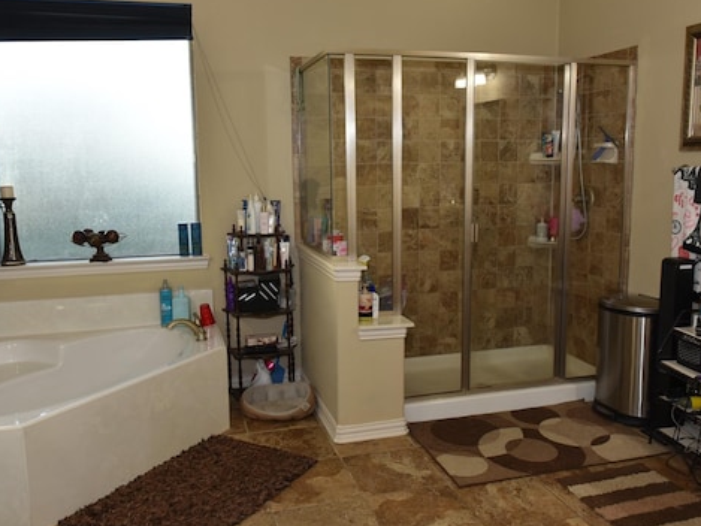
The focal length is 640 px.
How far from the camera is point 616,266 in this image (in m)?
3.80

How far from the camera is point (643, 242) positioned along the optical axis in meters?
3.64

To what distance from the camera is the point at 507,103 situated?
3.60 meters

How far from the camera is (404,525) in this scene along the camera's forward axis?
2568 mm

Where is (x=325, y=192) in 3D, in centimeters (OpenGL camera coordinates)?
(-14, 39, -352)

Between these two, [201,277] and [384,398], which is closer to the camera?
[384,398]

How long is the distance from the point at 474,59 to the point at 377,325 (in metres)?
1.51

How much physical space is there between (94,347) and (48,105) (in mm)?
1429

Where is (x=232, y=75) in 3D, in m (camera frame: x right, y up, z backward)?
(-0.71, 1.13, -3.81)

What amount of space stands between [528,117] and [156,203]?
2.28 m

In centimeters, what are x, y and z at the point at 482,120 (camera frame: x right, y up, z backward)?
(73, 79, -353)

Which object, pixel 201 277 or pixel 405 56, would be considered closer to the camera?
pixel 405 56

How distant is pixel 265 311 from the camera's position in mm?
3775

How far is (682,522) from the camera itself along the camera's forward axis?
8.32 feet

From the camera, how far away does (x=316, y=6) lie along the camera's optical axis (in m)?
3.88

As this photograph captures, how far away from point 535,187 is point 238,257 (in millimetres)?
1805

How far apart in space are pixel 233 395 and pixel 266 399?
0.29m

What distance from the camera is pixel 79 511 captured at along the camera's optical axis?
2.64 m

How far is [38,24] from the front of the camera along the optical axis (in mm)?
3418

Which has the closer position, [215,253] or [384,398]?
[384,398]

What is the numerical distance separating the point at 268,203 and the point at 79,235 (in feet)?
3.60
